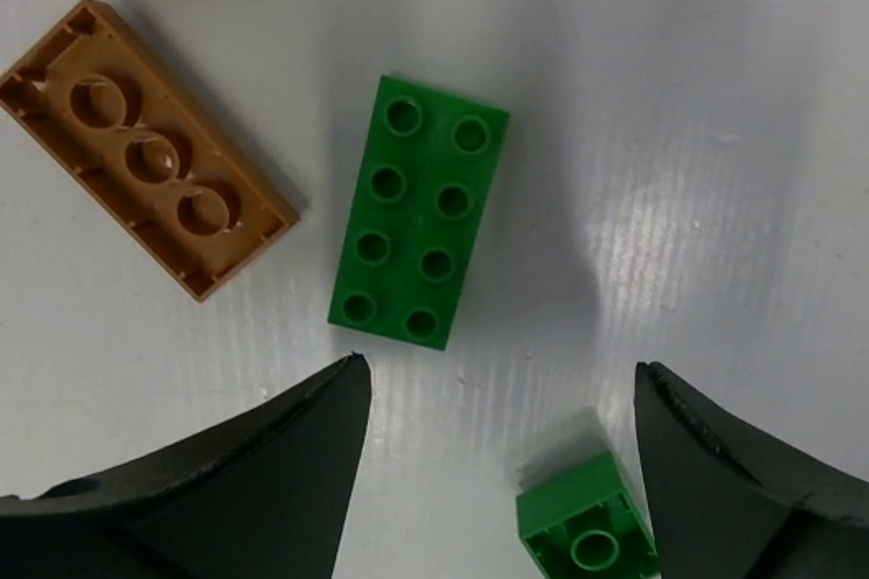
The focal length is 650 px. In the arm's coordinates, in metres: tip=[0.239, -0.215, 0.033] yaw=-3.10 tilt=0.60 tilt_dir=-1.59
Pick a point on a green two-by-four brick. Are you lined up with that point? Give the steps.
Green two-by-four brick: pixel (418, 210)
Where the gripper would land, going straight down: (500, 330)
Gap right in the picture ~ -0.021 m
Gap up in the picture ~ 0.035 m
Picture right, in the arm's axes = (cos(yaw), sin(yaw)) = (cos(-3.10), sin(-3.10)) = (-0.999, -0.042)
Picture up, in the arm's axes = (-sin(yaw), cos(yaw)) = (0.042, -0.999)
Move = gap right * picture right + gap up * picture up = -0.021 * (-0.999, -0.042) + 0.035 * (0.042, -0.999) = (0.022, -0.034) m
Target = tip + move = (0.239, -0.215) + (0.022, -0.034) = (0.261, -0.249) m
Distance to move = sqrt(0.022**2 + (-0.034)**2) = 0.040 m
Lined up (within 0.02 m)? 0.040 >= 0.02, so no
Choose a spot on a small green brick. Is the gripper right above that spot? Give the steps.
Small green brick: pixel (587, 533)
Where the gripper would land, going straight down: (500, 330)
Gap right in the picture ~ 0.023 m
Gap up in the picture ~ -0.051 m
Picture right, in the arm's axes = (cos(yaw), sin(yaw)) = (cos(-3.10), sin(-3.10)) = (-0.999, -0.042)
Picture up, in the arm's axes = (-sin(yaw), cos(yaw)) = (0.042, -0.999)
Move = gap right * picture right + gap up * picture up = 0.023 * (-0.999, -0.042) + (-0.051) * (0.042, -0.999) = (-0.025, 0.050) m
Target = tip + move = (0.239, -0.215) + (-0.025, 0.050) = (0.214, -0.165) m
Distance to move = sqrt((-0.025)**2 + 0.050**2) = 0.056 m
Lined up (within 0.02 m)? 0.056 >= 0.02, so no
